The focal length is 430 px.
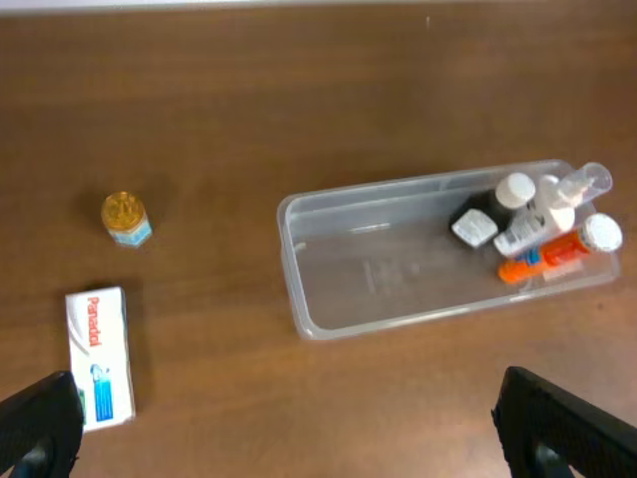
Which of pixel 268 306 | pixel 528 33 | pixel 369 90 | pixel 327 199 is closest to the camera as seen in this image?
pixel 327 199

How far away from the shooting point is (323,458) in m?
0.411

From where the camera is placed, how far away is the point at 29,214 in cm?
44.1

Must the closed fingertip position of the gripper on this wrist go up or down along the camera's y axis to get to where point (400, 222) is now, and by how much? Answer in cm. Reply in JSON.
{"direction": "up", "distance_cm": 5.3}

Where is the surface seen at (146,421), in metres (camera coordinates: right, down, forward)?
(-0.161, 0.171, 0.392)

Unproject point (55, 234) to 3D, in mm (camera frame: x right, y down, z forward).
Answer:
(-279, -5, 438)

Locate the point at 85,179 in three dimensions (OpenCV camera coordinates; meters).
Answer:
(-0.261, -0.066, 0.466)

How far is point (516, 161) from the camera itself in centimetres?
58.2

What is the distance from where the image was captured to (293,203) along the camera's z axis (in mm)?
393

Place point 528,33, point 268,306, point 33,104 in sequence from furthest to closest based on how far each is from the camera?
1. point 528,33
2. point 33,104
3. point 268,306

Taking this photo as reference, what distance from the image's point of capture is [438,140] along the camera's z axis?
1.878 ft

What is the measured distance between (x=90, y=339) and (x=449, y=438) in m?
0.361

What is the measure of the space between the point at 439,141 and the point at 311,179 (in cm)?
18.5

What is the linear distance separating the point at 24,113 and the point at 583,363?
70.1cm

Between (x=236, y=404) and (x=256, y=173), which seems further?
(x=256, y=173)

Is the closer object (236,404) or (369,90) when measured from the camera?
(236,404)

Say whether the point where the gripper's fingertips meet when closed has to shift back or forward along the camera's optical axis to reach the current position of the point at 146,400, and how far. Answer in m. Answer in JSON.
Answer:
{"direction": "forward", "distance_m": 0.304}

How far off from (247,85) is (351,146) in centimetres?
15.5

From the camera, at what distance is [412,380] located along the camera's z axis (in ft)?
1.487

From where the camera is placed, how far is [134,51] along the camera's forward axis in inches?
21.23

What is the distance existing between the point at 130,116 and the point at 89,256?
180mm

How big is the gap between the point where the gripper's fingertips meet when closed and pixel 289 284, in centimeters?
27.8

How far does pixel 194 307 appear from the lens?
0.438m

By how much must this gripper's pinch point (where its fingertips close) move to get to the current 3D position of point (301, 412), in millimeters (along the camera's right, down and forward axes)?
(-10, 136, 327)

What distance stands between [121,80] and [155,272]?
0.257 metres

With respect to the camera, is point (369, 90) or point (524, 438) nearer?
point (524, 438)

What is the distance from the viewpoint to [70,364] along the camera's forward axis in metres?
0.372
